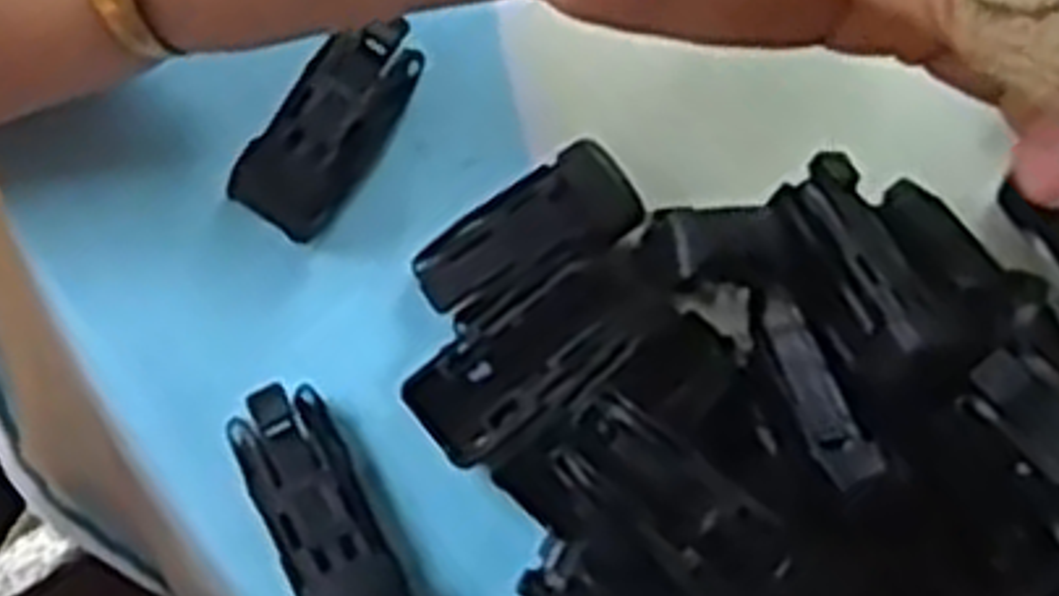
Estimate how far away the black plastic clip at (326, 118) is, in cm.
34.6
